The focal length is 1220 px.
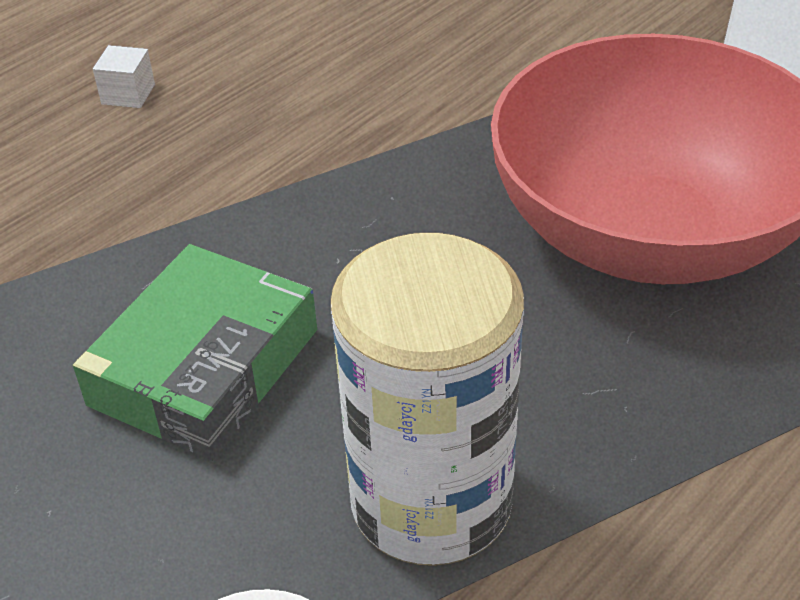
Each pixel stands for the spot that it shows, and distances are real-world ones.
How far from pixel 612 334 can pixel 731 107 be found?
155 mm

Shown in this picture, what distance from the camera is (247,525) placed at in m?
0.494

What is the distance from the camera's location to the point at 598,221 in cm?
61.3

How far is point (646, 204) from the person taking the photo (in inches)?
24.47

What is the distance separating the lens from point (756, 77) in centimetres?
62.0

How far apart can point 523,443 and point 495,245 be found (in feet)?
0.414

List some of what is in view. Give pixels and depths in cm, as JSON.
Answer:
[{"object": "box", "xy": [197, 350], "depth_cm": 52.5}, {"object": "block", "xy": [124, 76], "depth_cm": 68.9}]

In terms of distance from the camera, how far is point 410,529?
458 mm

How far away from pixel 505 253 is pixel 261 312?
134mm

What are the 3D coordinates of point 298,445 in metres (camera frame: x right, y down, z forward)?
(-0.044, 0.063, 0.523)

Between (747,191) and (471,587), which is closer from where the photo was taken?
(471,587)

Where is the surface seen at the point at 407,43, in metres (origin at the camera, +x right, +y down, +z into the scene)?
(0.005, -0.157, 0.742)

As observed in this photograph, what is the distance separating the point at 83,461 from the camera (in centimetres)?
52.0

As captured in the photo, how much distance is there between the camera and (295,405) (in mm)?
539

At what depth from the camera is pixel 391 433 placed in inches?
16.55

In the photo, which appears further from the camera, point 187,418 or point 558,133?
point 558,133

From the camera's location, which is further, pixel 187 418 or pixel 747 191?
pixel 747 191

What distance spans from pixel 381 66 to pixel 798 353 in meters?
0.307
